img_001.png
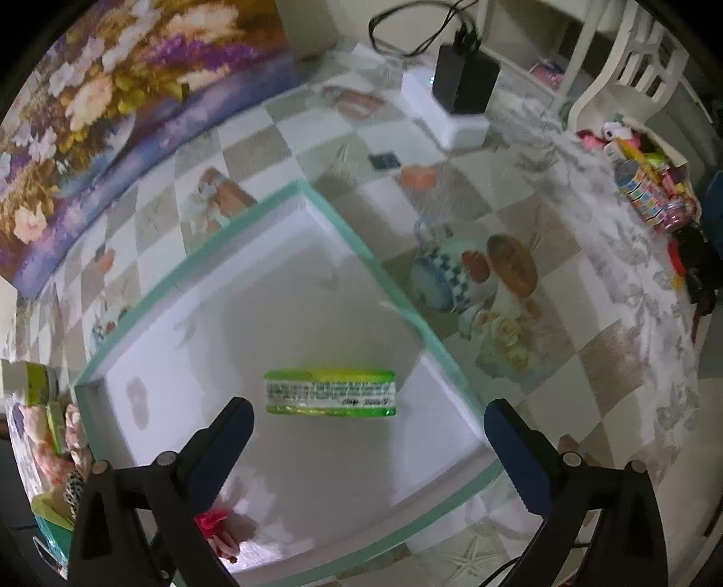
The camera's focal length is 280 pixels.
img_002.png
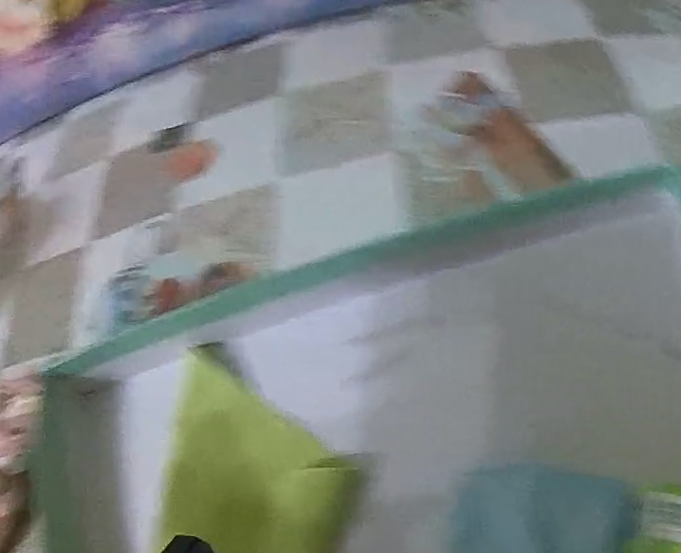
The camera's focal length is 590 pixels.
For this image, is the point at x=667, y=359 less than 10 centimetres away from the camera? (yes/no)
no
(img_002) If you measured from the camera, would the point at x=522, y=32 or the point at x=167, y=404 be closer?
the point at x=167, y=404
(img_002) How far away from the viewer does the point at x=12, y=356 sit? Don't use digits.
thirty centimetres
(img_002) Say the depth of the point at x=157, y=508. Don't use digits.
twenty-two centimetres
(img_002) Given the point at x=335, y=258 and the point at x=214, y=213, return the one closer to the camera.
the point at x=335, y=258
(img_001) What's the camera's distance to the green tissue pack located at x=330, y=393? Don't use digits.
thirteen centimetres
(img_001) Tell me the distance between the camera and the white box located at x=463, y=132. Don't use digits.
twenty centimetres
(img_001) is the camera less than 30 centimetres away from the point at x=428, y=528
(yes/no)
yes
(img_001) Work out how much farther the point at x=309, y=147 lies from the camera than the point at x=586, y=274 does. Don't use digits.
three centimetres
